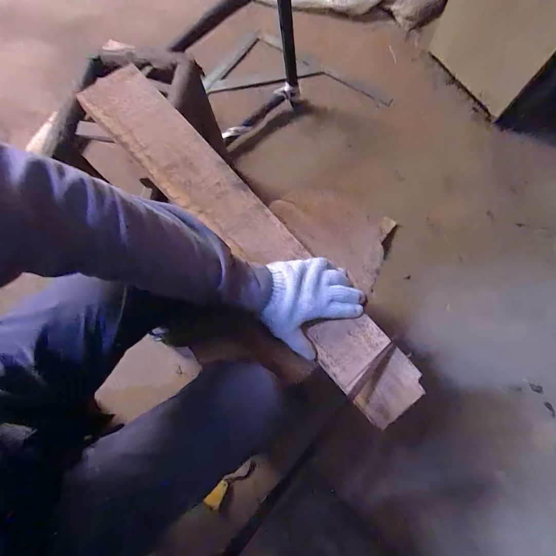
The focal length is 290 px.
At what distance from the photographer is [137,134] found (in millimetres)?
503

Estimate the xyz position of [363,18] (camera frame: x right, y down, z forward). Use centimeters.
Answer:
(32.1, -97.6, 109.3)

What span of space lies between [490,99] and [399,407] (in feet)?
3.48

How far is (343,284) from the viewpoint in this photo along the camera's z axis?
1.502 ft

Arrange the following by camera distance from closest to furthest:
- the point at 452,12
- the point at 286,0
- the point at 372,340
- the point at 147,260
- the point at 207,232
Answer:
1. the point at 147,260
2. the point at 207,232
3. the point at 372,340
4. the point at 286,0
5. the point at 452,12

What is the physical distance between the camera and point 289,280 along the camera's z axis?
0.43 metres

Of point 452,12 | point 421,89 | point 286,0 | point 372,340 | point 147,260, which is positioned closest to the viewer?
point 147,260

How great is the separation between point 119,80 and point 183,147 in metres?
0.19

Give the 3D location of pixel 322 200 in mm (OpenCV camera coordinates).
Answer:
(174, -304, 1138)

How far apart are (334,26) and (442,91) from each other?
478 millimetres

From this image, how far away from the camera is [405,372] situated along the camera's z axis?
459 millimetres

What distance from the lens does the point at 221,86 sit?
1.03 m

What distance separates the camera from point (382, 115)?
1.01 m

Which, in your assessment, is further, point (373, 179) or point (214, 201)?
point (373, 179)

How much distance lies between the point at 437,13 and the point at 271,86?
59.6 centimetres

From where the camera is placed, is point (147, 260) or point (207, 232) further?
point (207, 232)

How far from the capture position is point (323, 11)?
3.591ft

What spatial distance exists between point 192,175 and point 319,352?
0.36 m

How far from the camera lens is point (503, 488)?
0.78 meters

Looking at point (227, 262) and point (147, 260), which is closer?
point (147, 260)

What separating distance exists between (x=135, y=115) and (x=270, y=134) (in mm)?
581

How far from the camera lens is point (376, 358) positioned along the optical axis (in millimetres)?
460

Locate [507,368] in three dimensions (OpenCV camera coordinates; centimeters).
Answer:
(65.8, 26.0, 83.3)
